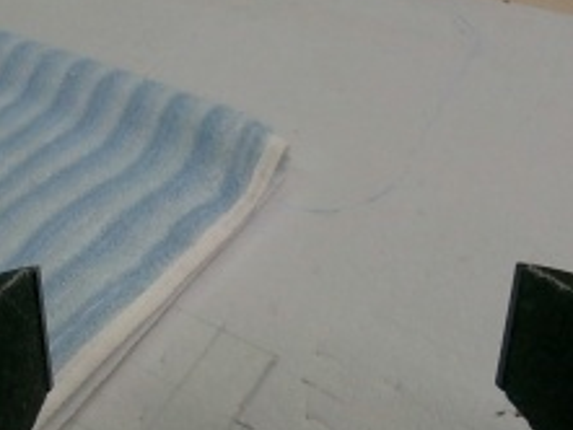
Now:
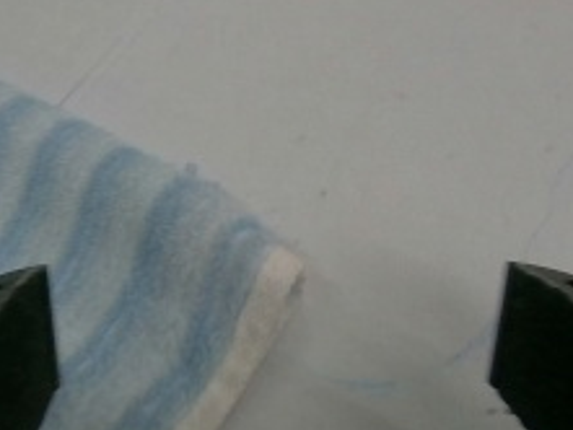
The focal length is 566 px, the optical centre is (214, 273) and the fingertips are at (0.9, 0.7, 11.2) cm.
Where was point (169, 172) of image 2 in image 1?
[212, 103]
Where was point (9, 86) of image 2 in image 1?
[113, 62]
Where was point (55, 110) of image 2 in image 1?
[145, 72]
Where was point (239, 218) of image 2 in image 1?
[256, 120]
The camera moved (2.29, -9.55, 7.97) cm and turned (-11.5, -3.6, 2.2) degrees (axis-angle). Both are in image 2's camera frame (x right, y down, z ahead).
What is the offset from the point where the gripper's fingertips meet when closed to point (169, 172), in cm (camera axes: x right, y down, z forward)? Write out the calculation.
Same point in image 1: (212, 103)
Lens distortion: small
With the camera's turn undone = (212, 103) rotated by (11.5, 3.6, -2.2) degrees = (240, -32)
Shift in y = -32 − 172 = -204 px
Pixels from centre = -32 − 273 = -305 px
Depth = (focal length × move down − pixels from centre × move ahead) ÷ shift = (566 × (-9.55) − (-305) × 7.97) ÷ (-204) = (-5405.3 − (-2430.85)) ÷ (-204) = -2974.45 ÷ (-204) = 14.6 cm
Right of the camera = (x − centre x) × depth ÷ focal length = (169 − 214) × 14.6 ÷ 566 = -1.2 cm
Down from the camera = (y − centre y) × depth ÷ focal length = (172 − 273) × 14.6 ÷ 566 = -2.6 cm
Offset = (right, down, depth) − fingertips = (-1.2, -2.6, 14.6) − (0.9, 0.7, 11.2) = (-2.1, -3.3, 3.4) cm
Between the fingers? no
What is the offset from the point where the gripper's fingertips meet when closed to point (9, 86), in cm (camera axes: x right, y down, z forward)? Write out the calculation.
Same point in image 1: (113, 62)
Lens distortion: small
With the camera's turn undone = (113, 62) rotated by (11.5, 3.6, -2.2) degrees = (130, -73)
Shift in y = -73 − 86 = -159 px
Pixels from centre = -73 − 273 = -346 px
Depth = (focal length × move down − pixels from centre × move ahead) ÷ shift = (566 × (-9.55) − (-346) × 7.97) ÷ (-159) = (-5405.3 − (-2757.62)) ÷ (-159) = -2647.68 ÷ (-159) = 16.7 cm
Right of the camera = (x − centre x) × depth ÷ focal length = (9 − 214) × 16.7 ÷ 566 = -6.0 cm
Down from the camera = (y − centre y) × depth ÷ focal length = (86 − 273) × 16.7 ÷ 566 = -5.5 cm
Offset = (right, down, depth) − fingertips = (-6.0, -5.5, 16.7) − (0.9, 0.7, 11.2) = (-6.9, -6.2, 5.5) cm
Between the fingers? no
